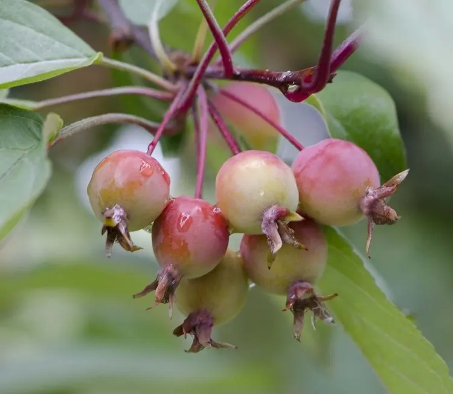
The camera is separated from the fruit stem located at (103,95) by 6in.
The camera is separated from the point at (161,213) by 5in.
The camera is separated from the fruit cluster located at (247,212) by 5in.
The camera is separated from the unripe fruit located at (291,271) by 6in.
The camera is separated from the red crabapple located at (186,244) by 5in.
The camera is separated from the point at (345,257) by 6in.
